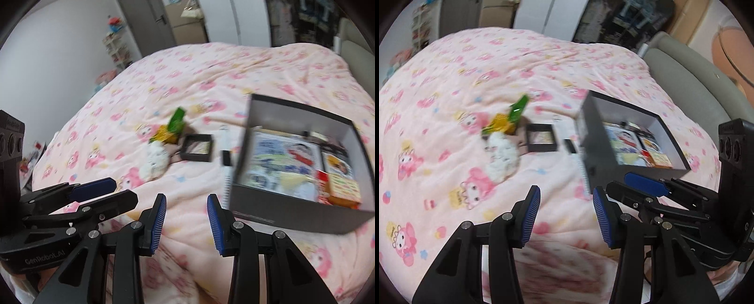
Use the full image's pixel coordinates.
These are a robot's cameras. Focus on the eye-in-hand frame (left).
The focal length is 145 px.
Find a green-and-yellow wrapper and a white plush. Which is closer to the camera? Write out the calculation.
Green-and-yellow wrapper: at (172, 129), depth ≈ 34.1 cm
White plush: at (156, 161), depth ≈ 30.7 cm
Comparison: 30.7 < 34.1
Closer to the camera: white plush
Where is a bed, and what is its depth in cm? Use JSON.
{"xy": [211, 77], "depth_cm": 51.7}
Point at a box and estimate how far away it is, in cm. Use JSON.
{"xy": [293, 211], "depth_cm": 13.8}
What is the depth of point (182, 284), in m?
0.143
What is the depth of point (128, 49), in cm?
177.3
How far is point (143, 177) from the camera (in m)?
0.307
